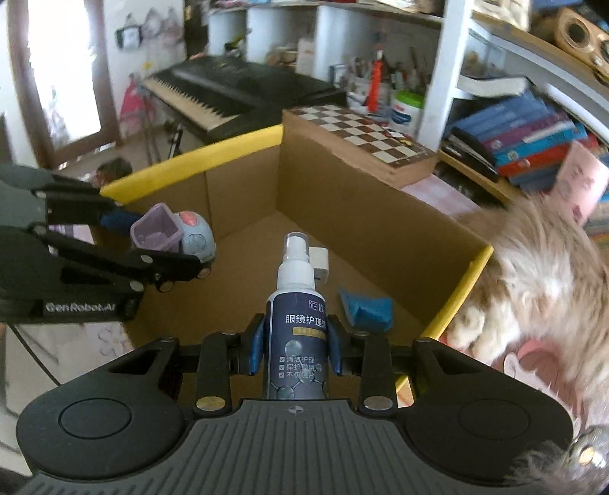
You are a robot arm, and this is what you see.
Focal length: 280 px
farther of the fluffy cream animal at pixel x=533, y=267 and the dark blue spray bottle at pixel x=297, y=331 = the fluffy cream animal
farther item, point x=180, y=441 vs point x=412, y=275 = point x=412, y=275
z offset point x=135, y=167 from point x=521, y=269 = 1482 mm
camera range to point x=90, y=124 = 1827 mm
